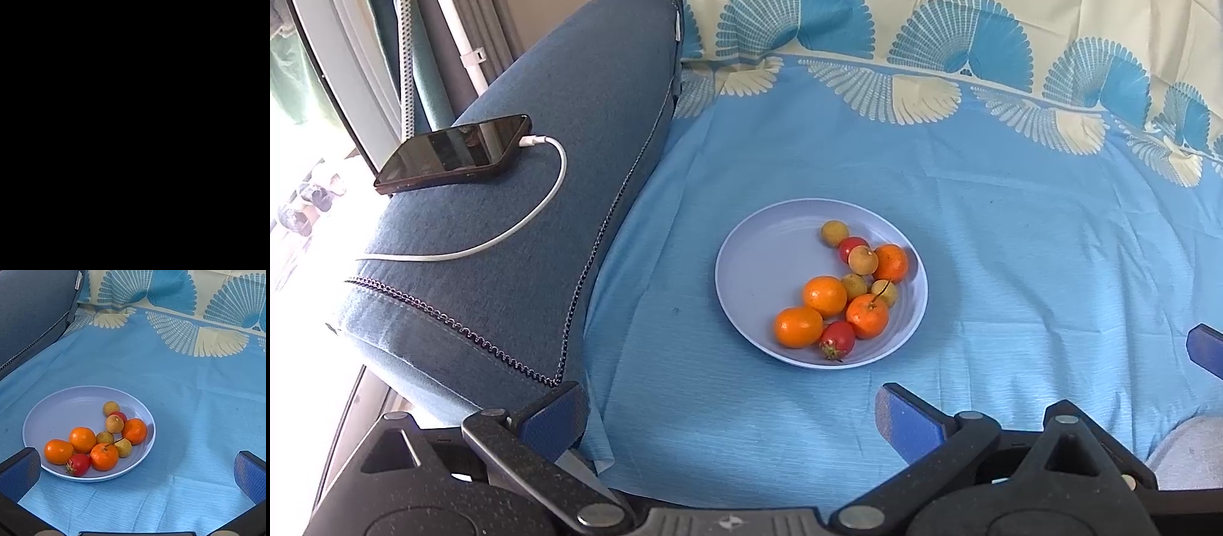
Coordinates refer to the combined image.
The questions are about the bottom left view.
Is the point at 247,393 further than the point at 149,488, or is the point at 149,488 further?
the point at 247,393

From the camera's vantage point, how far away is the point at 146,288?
0.73 metres

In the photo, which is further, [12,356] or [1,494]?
[12,356]

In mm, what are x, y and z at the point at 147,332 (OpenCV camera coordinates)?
(33, -167, 693)

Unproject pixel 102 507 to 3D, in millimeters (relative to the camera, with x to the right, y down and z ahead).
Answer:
(-39, 132, 362)

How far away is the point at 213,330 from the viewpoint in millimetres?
710

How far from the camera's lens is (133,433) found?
43.1 centimetres

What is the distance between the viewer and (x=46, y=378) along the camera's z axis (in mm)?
567

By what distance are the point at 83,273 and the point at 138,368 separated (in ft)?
1.17

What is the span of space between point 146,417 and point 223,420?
135mm

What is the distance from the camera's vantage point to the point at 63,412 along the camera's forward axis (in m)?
0.48

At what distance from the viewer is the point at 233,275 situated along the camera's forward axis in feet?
2.19

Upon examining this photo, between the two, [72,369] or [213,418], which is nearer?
[213,418]

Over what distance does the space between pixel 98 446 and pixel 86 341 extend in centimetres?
34.0

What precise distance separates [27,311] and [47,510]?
420 mm

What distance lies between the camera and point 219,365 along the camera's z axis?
2.030 feet

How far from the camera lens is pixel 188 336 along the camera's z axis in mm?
688
